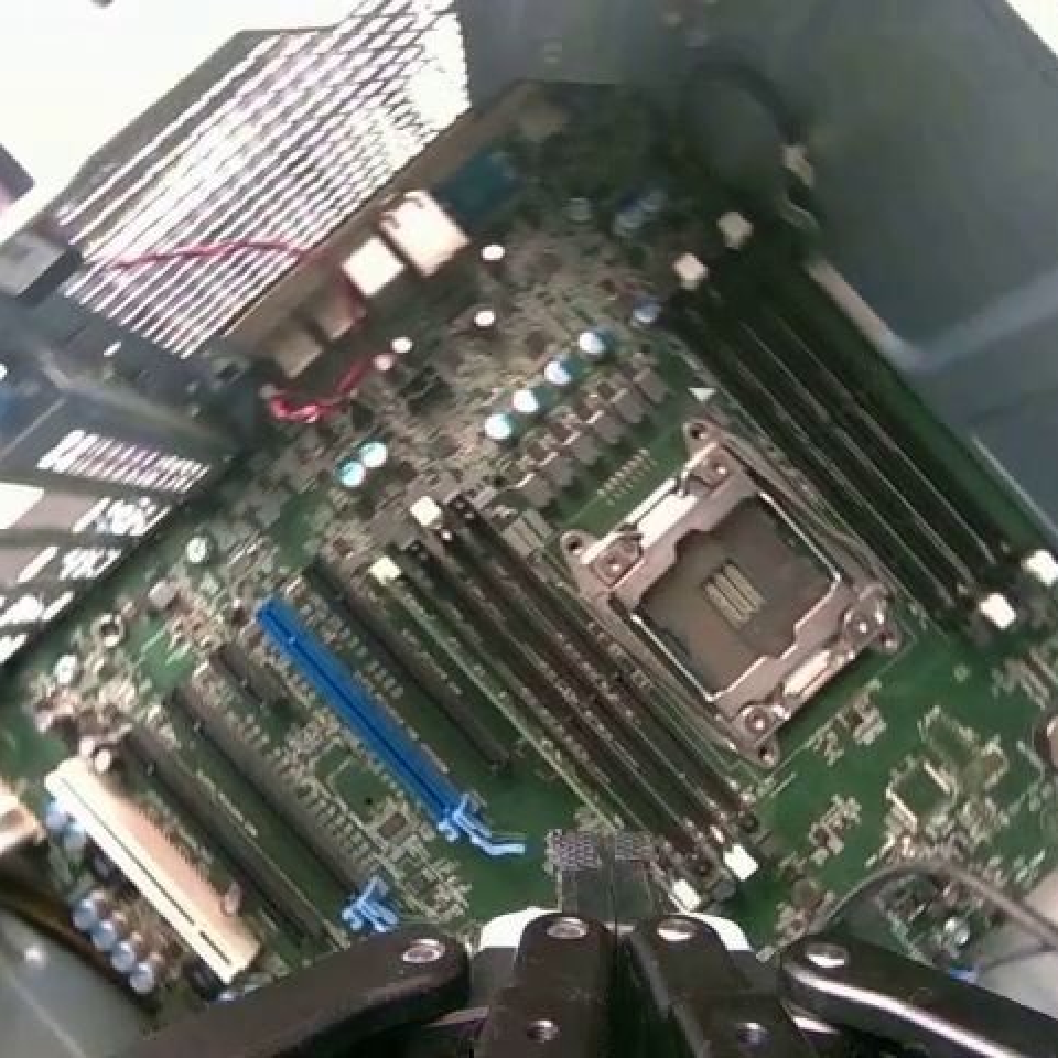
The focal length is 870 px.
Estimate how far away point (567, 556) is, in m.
0.290
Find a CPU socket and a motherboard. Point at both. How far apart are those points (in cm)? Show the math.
CPU socket: at (730, 578), depth ≈ 29.0 cm
Motherboard: at (618, 552), depth ≈ 28.4 cm
Gap across the image ≈ 3.9 cm
Depth gap = 29.0 − 28.4 = 0.6 cm
Total distance = √(gap across the image² + depth gap²) = √(3.9² + 0.6²) = 3.9 cm
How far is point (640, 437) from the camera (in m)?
0.293
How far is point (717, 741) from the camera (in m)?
0.289
